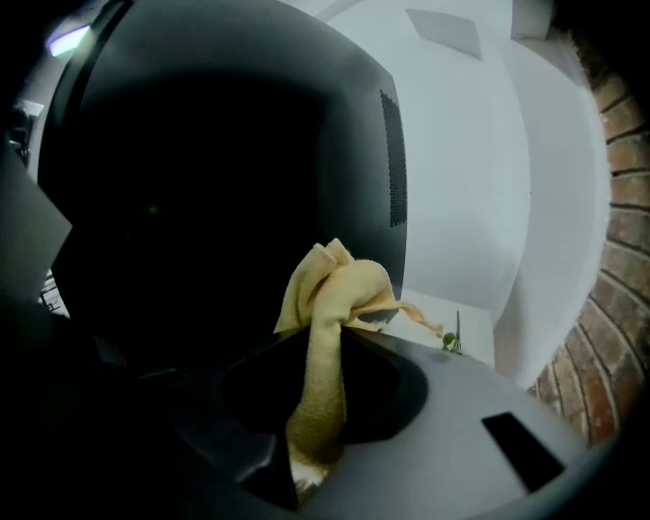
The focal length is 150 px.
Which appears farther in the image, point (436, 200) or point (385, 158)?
point (436, 200)

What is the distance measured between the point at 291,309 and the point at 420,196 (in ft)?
1.577

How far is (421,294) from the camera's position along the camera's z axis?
416mm

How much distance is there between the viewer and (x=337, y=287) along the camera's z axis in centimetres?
10.8

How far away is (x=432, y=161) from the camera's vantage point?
35.6cm

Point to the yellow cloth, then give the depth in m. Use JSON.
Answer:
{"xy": [340, 279], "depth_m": 0.111}

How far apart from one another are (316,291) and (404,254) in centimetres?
22.3

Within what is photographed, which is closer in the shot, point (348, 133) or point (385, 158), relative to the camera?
point (348, 133)

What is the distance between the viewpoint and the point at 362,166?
14.5 cm

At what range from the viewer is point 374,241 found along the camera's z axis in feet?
0.599

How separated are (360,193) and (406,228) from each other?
0.153m

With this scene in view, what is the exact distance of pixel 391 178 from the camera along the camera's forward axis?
0.191m

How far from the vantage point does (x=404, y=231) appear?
0.251m

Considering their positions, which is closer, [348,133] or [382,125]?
[348,133]

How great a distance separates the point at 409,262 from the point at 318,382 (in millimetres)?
459

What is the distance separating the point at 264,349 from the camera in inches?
2.53

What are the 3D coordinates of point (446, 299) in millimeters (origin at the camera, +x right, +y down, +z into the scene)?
(347, 126, 374)

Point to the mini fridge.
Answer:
[223,193]

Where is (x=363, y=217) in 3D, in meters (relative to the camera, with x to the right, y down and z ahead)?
(0.038, -0.041, 0.160)
